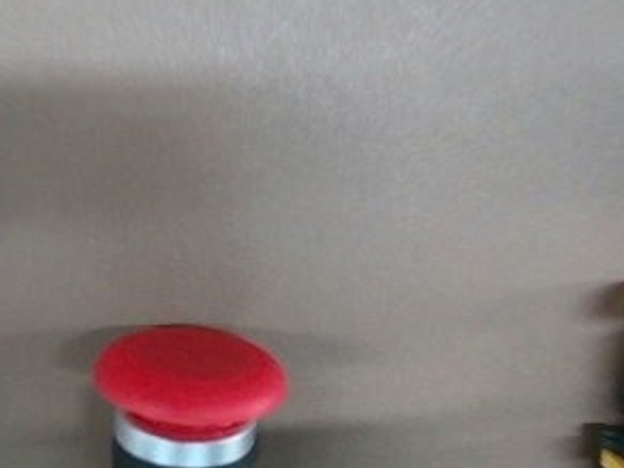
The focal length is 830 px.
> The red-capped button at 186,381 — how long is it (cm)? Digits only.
3.7
